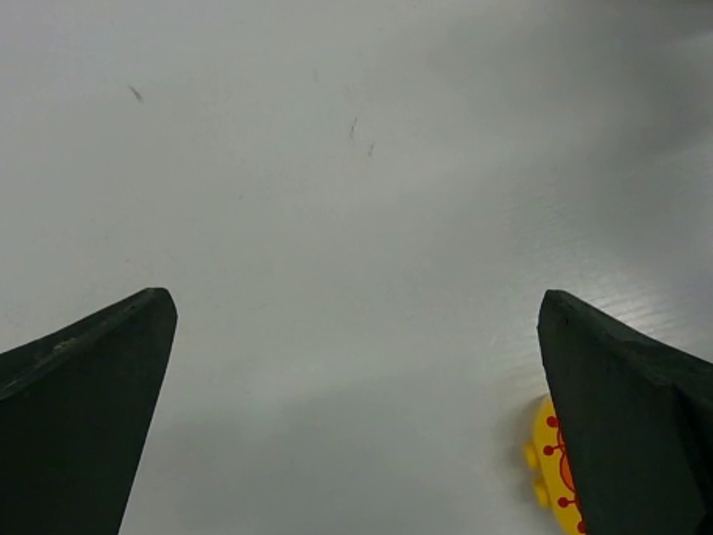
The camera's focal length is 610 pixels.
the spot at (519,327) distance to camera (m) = 0.297
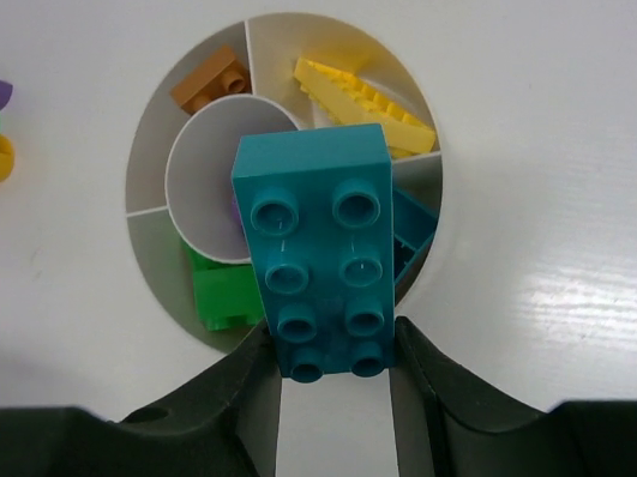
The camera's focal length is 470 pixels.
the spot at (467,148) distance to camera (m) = 0.260
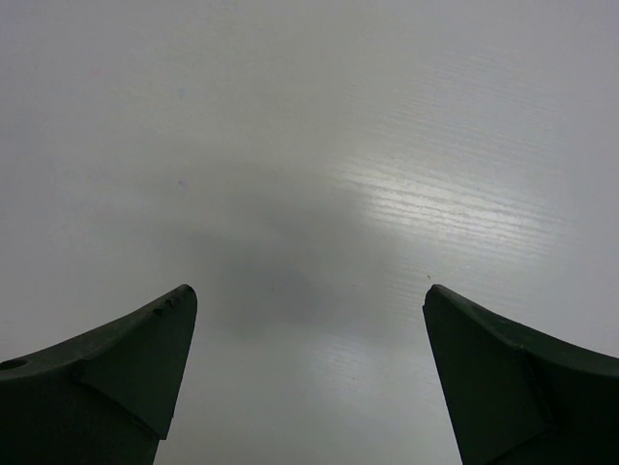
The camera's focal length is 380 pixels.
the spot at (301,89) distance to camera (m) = 0.278
